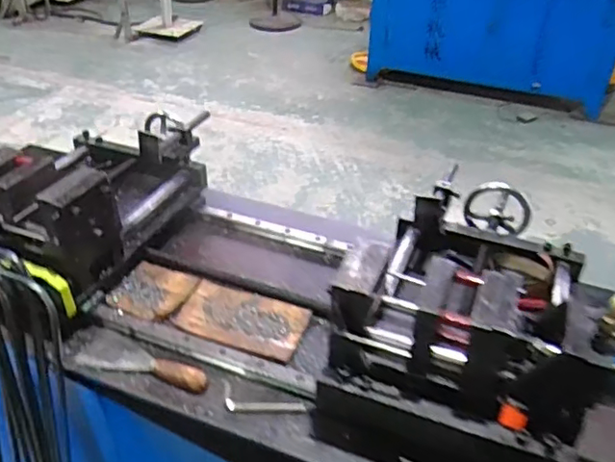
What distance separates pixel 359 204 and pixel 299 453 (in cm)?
201.7

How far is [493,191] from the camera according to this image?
103.5 cm

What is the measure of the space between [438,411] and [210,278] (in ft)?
1.475

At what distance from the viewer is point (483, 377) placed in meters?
0.695

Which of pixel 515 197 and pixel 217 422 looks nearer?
pixel 217 422

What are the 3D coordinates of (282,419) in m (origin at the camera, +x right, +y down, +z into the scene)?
(-0.033, 0.248, 0.779)

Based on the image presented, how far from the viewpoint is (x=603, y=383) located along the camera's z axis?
0.634m

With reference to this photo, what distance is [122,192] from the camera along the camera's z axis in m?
1.104

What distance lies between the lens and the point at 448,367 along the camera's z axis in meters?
0.683

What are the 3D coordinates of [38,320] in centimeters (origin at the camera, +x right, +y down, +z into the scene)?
(-37.5, 12.5, 82.1)

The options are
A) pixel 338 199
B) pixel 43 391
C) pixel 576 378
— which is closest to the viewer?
pixel 576 378

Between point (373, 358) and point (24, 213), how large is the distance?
54.6cm

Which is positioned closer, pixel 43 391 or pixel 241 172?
pixel 43 391

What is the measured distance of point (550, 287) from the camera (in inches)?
35.85

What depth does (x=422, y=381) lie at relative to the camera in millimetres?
710

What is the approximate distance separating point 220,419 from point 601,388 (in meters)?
0.457

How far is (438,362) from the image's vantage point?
0.697 m

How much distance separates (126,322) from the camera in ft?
2.910

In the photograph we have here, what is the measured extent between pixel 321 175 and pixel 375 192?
286mm

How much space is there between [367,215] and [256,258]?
1617mm

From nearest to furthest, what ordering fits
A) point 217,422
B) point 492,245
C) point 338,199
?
point 217,422
point 492,245
point 338,199

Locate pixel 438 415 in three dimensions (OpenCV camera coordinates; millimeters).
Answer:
(150, 212, 678)

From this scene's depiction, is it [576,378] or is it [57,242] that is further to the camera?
[57,242]
